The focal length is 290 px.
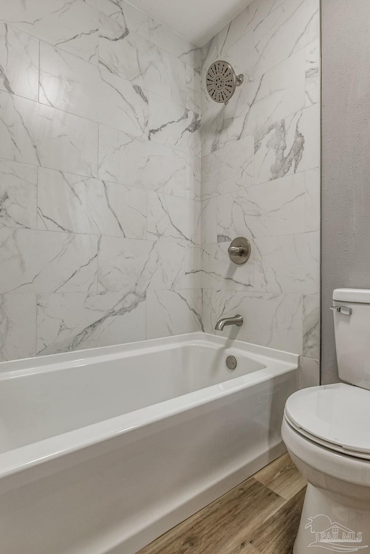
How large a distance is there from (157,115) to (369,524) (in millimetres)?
2161

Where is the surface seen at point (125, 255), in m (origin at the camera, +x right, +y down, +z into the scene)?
(-0.36, -0.13, 1.75)

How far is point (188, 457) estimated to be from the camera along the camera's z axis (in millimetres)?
1086

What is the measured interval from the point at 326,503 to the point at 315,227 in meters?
1.13

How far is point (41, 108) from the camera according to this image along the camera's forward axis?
1.45m

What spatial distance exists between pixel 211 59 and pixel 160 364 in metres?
2.12

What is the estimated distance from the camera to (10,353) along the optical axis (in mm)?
1397

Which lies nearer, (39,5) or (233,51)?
(39,5)

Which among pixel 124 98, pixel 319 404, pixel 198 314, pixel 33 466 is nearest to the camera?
pixel 33 466

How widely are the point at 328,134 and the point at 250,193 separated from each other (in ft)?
1.66

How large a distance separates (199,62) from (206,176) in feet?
2.80

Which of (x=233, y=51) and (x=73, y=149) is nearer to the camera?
(x=73, y=149)

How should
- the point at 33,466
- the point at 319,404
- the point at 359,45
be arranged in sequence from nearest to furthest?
the point at 33,466 → the point at 319,404 → the point at 359,45

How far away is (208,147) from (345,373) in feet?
5.41

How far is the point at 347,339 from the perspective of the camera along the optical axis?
128 centimetres

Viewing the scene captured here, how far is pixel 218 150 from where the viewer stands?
6.57ft

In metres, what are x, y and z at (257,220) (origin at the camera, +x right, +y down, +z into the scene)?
(0.43, -0.34, 1.75)

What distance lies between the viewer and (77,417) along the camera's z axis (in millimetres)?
1479

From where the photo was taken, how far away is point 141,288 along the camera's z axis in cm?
183

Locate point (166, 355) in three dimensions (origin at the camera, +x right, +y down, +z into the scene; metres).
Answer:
(-0.12, 0.50, 1.86)

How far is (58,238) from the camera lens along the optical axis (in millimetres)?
1514

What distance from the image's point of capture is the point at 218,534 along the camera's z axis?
3.39ft

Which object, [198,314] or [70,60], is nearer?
[70,60]
